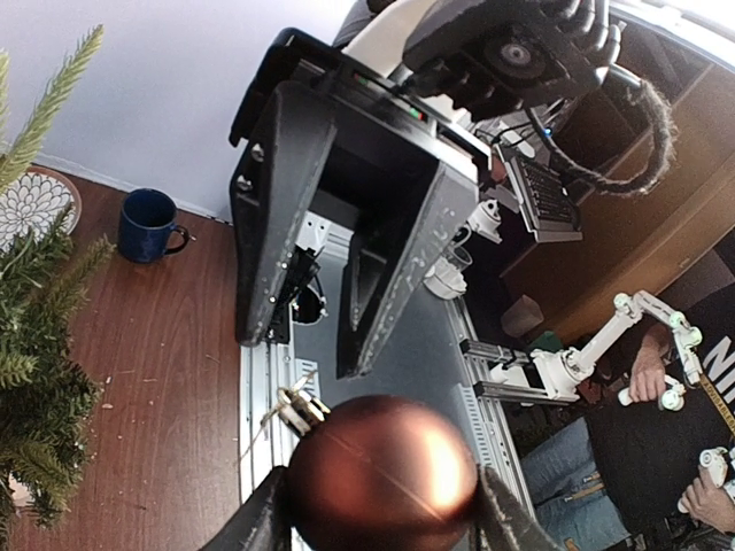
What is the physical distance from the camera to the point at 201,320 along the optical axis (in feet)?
1.78

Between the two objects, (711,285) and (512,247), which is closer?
(711,285)

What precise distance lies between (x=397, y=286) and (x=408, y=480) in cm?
6.7

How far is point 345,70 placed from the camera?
0.389 ft

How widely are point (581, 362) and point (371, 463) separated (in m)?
1.00

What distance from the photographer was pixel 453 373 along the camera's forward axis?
79.9 centimetres

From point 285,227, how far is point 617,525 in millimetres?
1042

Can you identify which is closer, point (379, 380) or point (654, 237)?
point (379, 380)

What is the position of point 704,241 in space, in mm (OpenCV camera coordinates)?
(2350, -329, 2077)

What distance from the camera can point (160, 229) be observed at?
1.629 ft

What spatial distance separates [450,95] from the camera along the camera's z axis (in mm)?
101

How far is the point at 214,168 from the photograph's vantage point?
2.187 ft

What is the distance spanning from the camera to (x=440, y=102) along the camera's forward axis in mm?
138

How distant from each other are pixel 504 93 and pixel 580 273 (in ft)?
9.33

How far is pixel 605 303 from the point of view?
96.62 inches

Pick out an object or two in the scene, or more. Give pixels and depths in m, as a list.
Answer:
- bauble (383, 473): 0.073 m

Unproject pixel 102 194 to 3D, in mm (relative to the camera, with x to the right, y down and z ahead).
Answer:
(-491, -166, 559)
